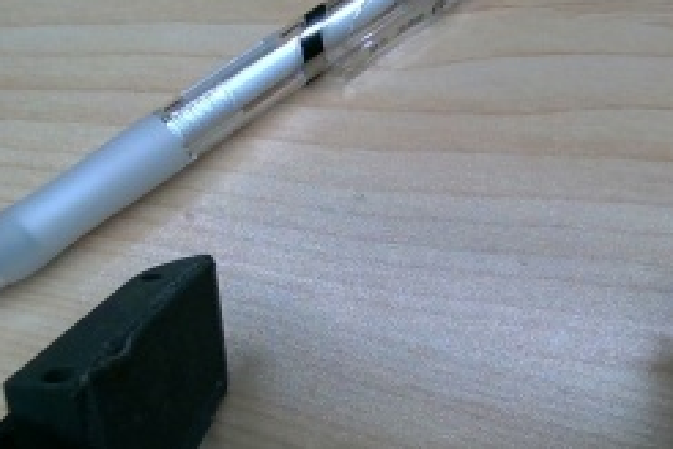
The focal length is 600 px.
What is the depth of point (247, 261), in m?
0.111
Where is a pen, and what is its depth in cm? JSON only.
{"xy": [351, 28], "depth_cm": 12.8}
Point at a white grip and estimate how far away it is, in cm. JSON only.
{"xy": [20, 236], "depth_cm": 10.2}
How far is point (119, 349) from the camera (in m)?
0.066
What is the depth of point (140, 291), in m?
0.077
